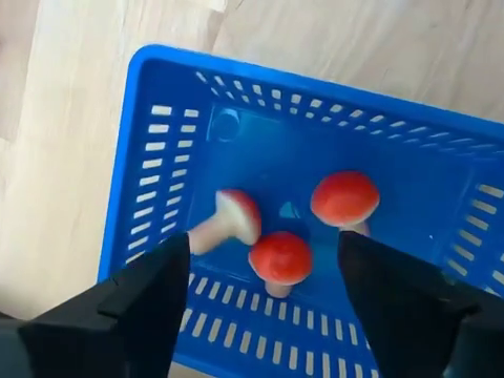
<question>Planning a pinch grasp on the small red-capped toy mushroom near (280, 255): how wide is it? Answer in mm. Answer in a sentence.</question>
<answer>The real-world width of the small red-capped toy mushroom near (280, 255) is close to 26mm.</answer>
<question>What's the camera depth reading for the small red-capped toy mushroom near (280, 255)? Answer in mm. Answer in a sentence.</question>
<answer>The small red-capped toy mushroom near (280, 255) appears at a camera distance of 148mm.</answer>
